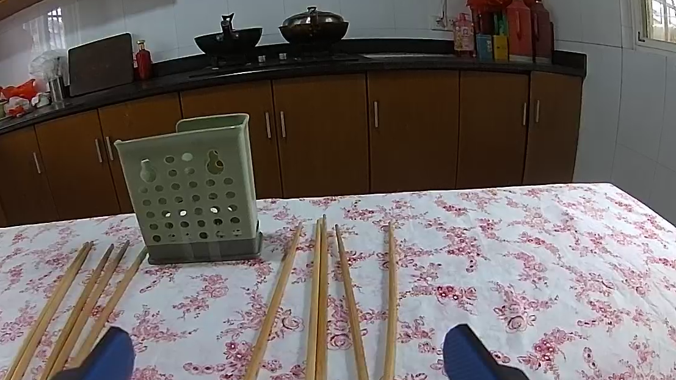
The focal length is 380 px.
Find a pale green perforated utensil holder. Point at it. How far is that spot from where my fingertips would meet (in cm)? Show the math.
Where the fingertips would meet: pixel (293, 330), depth ≈ 12.9 cm
Pale green perforated utensil holder: pixel (191, 179), depth ≈ 35.1 cm
Ahead = object depth − fingertip depth = 35.1 − 12.9 = 22.2 cm
Right of the fingertips ≈ -9.6 cm
Down from the fingertips ≈ -8.2 cm
Total distance = √(ahead² + right² + down²) = √(22.2² + (-9.6)² + (-8.2)²) = 25.5 cm
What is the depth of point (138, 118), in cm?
142.0
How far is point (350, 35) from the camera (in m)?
1.782
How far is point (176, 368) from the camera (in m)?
0.257
